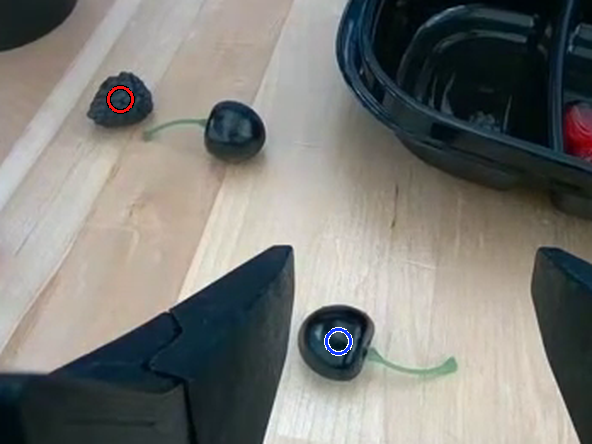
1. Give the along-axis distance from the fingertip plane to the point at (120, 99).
Roughly 138 mm.
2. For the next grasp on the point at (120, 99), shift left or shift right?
Left.
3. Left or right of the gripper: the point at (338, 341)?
Left.
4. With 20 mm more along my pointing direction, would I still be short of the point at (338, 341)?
Yes.
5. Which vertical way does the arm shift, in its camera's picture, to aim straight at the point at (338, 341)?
Down.
